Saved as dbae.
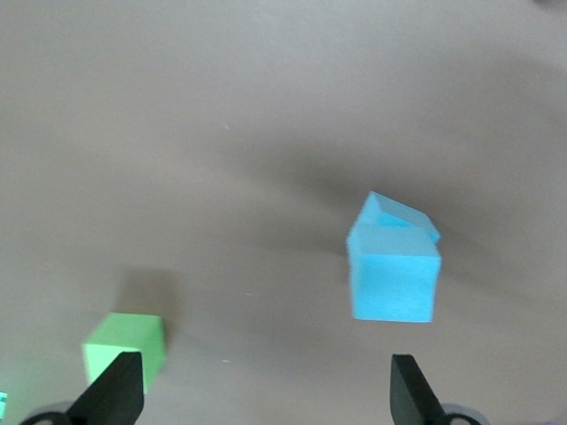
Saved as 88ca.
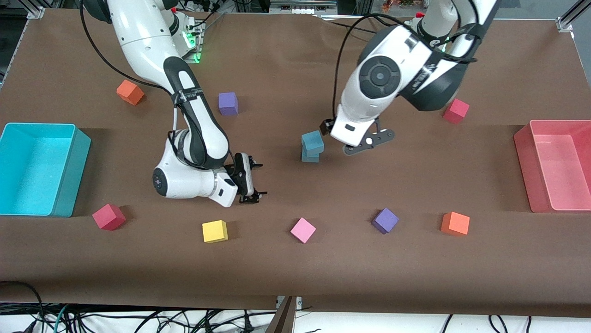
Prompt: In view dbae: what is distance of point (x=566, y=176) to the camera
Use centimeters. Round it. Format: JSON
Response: {"result_cm": 40}

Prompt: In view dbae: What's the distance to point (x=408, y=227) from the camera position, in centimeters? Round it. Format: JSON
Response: {"result_cm": 37}

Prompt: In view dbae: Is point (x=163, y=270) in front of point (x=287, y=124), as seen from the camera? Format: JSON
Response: {"result": false}

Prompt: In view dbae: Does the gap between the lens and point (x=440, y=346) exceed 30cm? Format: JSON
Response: {"result": true}

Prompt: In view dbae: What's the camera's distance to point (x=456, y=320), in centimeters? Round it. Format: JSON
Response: {"result_cm": 47}

